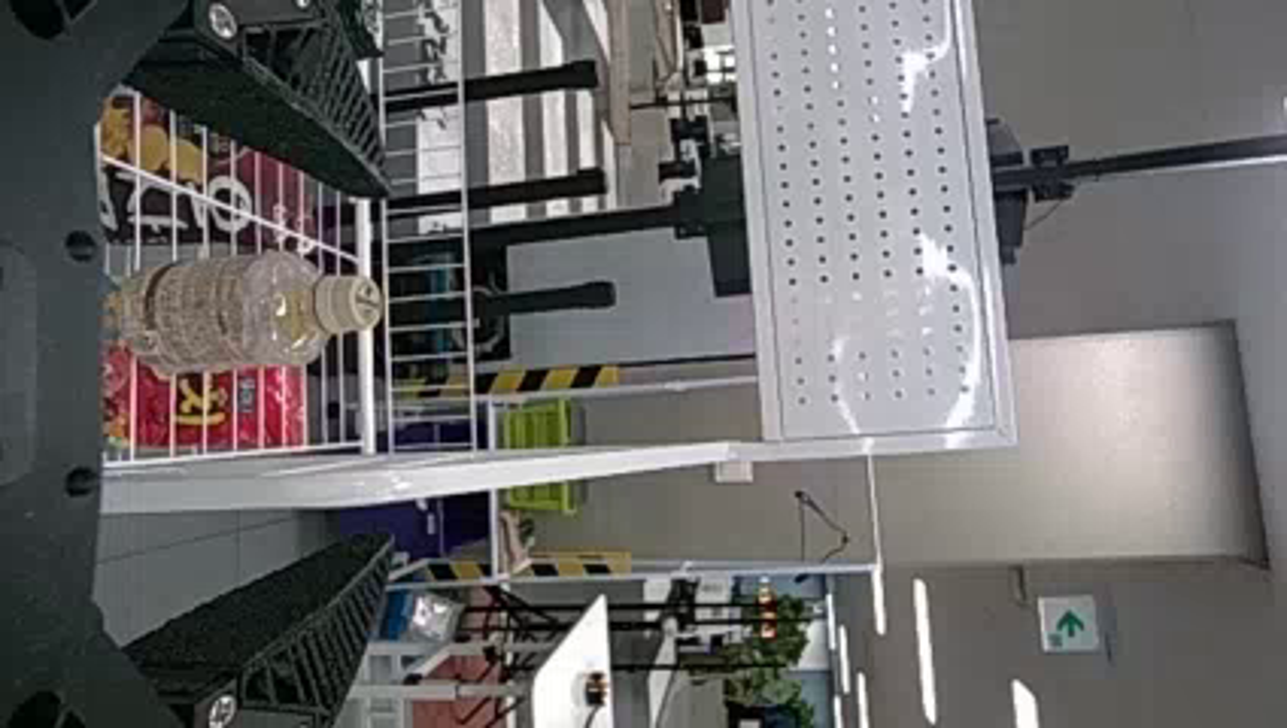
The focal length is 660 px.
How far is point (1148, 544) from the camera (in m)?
1.74
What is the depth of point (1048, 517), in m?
1.81
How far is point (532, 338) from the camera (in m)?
2.28
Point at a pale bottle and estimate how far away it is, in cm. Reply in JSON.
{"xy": [241, 310], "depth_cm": 32.5}
